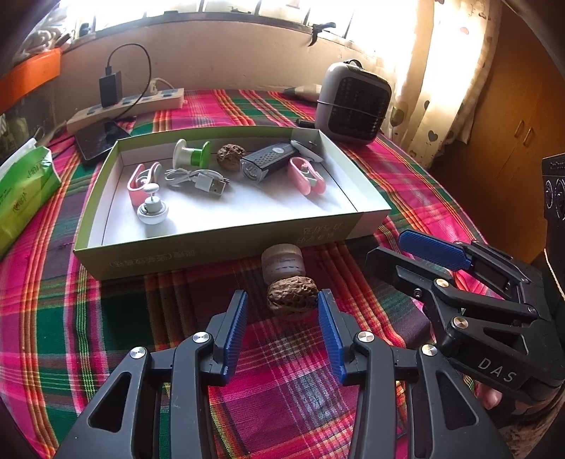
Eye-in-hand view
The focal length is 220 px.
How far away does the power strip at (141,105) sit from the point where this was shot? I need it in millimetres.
Approx. 274mm

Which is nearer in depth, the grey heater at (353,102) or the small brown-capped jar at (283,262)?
The small brown-capped jar

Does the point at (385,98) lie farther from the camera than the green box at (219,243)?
Yep

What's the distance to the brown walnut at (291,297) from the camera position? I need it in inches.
Approx. 4.5in

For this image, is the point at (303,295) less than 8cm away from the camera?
Nope

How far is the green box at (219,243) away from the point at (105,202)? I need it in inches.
Approx. 4.7in

